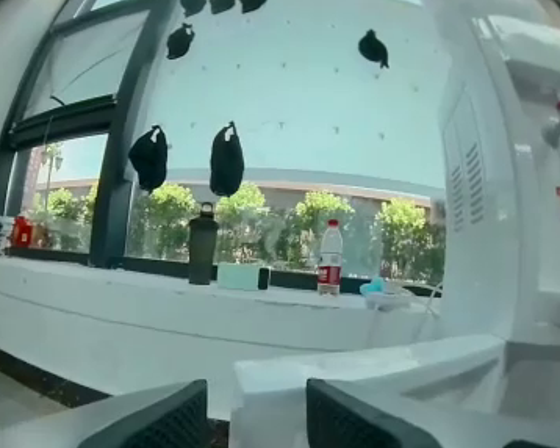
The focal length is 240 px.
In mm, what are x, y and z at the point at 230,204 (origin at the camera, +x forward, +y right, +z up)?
(846, -176, 73)

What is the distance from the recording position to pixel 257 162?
34.44 inches

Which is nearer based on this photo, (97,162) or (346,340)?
(346,340)

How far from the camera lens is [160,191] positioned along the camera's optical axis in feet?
2.794

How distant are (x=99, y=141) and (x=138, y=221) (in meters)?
0.455

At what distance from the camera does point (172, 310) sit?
1.441 feet

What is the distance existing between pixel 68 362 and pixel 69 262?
48.1cm

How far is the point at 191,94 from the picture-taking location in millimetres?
924

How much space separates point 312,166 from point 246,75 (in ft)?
1.606

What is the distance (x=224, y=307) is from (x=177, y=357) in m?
0.158

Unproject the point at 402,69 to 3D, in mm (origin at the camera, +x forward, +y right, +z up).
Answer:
(976, 562, 721)

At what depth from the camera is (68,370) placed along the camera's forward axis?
40.2cm

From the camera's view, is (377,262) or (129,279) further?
(377,262)

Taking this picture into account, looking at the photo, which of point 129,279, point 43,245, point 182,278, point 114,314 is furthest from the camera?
point 43,245

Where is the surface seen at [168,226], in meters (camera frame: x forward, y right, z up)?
(0.829, -0.415, 0.001)

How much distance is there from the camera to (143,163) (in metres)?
0.817

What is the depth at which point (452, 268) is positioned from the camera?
1.297ft

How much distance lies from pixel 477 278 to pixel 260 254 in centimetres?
63.6

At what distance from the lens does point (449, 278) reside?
15.91 inches

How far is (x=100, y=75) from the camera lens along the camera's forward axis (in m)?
0.900

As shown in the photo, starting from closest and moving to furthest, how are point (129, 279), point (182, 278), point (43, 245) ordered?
point (129, 279), point (182, 278), point (43, 245)

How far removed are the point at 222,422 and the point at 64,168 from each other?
4.102ft
